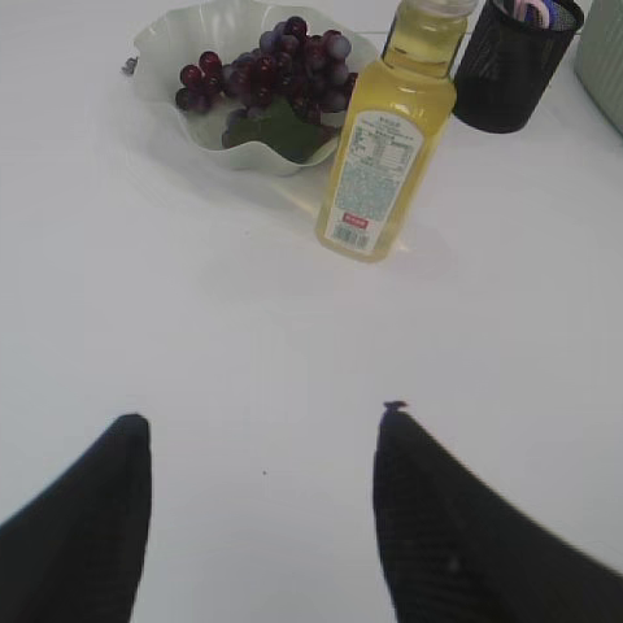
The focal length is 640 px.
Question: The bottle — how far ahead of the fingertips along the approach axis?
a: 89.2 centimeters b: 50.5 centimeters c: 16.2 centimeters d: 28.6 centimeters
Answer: d

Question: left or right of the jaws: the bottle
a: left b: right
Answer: b

